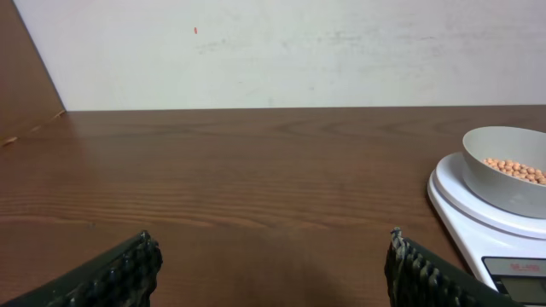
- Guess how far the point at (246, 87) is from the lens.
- 59.9 cm
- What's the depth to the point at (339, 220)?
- 32.2 cm
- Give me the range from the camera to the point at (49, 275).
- 27.2 cm
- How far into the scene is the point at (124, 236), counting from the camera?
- 31.3 cm
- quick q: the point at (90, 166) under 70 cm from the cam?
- Yes
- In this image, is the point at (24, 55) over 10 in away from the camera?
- Yes
